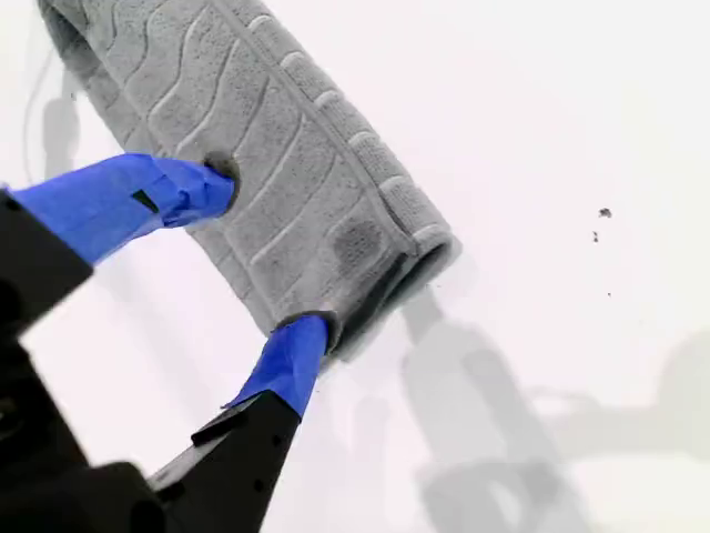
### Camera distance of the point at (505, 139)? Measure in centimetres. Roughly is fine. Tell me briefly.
19 centimeters, roughly.

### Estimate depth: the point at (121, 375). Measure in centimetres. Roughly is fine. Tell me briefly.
That's 34 centimeters.

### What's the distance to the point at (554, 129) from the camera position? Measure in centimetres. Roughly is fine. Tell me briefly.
It's 18 centimeters away.

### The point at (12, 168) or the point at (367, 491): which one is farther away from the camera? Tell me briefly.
The farther one is the point at (12, 168).

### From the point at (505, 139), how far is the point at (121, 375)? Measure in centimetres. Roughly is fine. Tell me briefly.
Somewhere around 29 centimeters.

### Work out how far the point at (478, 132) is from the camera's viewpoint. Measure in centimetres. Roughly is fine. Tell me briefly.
19 centimeters, roughly.

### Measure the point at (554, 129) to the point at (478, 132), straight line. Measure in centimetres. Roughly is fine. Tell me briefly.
Around 3 centimeters, point to point.

